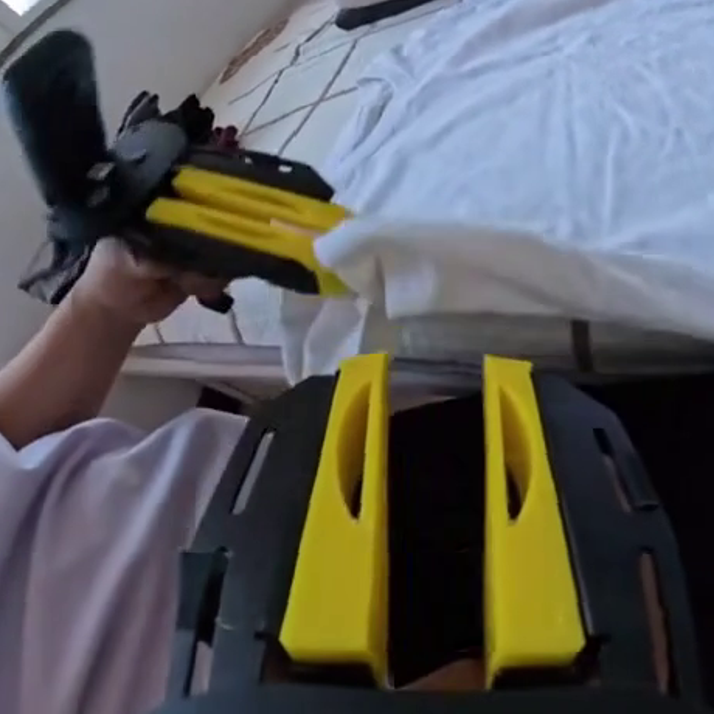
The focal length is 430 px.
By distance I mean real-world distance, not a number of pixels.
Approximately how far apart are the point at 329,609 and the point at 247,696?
1.9cm

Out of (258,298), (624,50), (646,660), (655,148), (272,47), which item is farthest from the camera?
(272,47)

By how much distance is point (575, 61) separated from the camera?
34.0cm

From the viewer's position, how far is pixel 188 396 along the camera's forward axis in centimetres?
133.2

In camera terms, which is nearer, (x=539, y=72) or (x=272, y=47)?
(x=539, y=72)

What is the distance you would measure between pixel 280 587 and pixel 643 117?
388mm

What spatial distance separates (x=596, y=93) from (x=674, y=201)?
14.2 cm

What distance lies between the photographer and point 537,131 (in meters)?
0.324

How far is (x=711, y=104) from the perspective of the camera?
240mm

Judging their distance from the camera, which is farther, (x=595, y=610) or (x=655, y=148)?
(x=655, y=148)

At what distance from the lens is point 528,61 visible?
37.8cm

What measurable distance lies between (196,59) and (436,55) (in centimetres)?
109.8

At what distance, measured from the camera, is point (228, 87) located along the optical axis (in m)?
1.041

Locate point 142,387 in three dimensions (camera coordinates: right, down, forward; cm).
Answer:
(-62.1, 7.1, 119.2)

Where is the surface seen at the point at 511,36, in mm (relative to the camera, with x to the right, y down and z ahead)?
(159, -385, 420)

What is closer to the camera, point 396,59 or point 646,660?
point 646,660

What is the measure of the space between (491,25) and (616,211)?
360mm

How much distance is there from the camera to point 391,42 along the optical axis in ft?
2.016

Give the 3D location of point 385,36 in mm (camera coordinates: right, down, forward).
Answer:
(23, -546, 642)

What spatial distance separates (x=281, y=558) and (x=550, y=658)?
47mm

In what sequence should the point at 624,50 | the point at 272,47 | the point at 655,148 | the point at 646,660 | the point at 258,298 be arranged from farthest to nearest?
the point at 272,47 > the point at 258,298 > the point at 624,50 > the point at 655,148 > the point at 646,660

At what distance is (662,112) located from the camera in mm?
263

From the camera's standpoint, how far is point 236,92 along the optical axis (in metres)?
0.961
